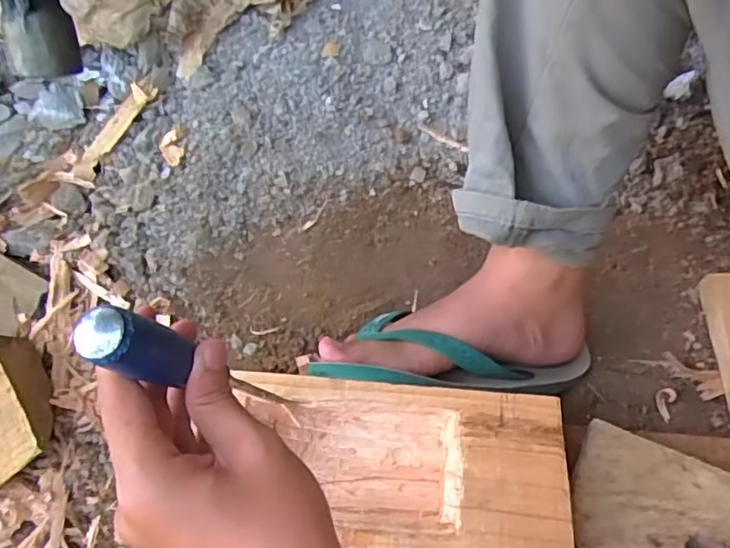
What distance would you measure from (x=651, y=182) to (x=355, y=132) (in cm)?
30.9

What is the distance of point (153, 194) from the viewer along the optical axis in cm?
60.0

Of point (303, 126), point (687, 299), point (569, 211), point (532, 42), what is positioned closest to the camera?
point (532, 42)

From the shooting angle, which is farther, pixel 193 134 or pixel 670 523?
pixel 193 134

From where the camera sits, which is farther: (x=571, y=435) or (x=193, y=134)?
(x=193, y=134)

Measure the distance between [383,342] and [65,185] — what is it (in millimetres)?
406

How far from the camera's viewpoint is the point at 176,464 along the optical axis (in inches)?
9.17

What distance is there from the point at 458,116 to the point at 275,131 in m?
0.20

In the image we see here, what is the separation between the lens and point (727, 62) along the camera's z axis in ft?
1.11

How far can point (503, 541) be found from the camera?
15.04 inches

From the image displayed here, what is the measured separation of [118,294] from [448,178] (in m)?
0.35

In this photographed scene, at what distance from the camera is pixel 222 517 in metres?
0.23

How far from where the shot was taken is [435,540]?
386mm

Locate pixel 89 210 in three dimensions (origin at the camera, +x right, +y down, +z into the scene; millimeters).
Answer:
(-292, -67, 622)

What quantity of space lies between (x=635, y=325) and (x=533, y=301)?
14.3cm

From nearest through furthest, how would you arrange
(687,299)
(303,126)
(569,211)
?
(569,211)
(687,299)
(303,126)

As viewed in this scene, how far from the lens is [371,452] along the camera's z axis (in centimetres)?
44.9

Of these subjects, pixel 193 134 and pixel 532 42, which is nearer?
pixel 532 42

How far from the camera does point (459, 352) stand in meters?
0.47

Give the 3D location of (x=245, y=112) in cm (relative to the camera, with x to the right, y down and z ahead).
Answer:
(-12.7, -17.2, 62.3)

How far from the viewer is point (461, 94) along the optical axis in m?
0.64

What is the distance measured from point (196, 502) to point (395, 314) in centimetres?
31.5

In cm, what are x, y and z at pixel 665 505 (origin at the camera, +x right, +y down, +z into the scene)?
(21.4, 16.5, 41.8)
